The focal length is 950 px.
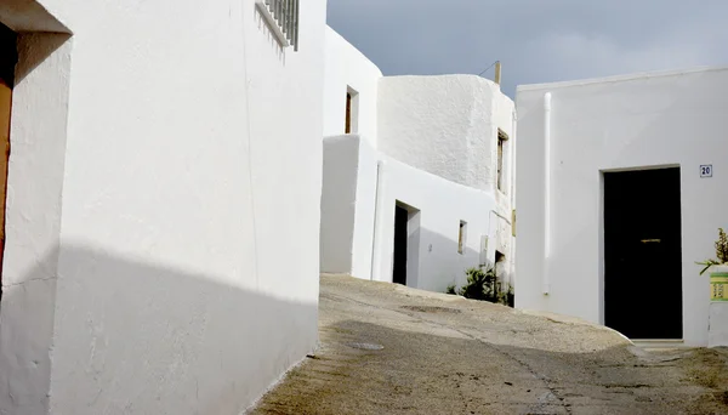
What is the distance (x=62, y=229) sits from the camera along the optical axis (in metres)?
3.29

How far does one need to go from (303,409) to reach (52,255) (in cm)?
298

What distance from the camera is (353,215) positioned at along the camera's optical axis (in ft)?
57.5

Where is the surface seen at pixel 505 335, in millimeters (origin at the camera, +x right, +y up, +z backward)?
(1589, -1439, -10703)

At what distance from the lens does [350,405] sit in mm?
6164

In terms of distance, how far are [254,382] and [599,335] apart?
6.20 m

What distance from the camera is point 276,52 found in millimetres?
6566

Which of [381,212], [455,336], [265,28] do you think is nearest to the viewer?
[265,28]

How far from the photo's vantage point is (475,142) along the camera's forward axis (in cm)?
2448

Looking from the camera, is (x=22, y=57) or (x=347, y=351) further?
(x=347, y=351)

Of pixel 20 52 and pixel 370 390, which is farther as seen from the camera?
pixel 370 390

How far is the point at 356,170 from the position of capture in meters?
17.6

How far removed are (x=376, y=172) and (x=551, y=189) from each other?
5.27m

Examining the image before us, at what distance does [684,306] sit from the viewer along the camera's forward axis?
505 inches

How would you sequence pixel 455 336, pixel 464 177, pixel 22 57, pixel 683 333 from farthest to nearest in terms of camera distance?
pixel 464 177, pixel 683 333, pixel 455 336, pixel 22 57

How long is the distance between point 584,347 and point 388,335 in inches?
86.0

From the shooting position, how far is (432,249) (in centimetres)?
2125

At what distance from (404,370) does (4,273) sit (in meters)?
4.70

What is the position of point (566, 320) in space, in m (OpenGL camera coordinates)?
(2.61, -1.47, -12.30)

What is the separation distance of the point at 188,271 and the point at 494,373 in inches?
151

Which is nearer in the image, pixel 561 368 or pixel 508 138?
pixel 561 368

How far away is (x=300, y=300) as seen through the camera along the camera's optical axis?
7531 mm

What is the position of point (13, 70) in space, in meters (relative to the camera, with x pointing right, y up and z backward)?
(-1.23, 0.48, -3.35)
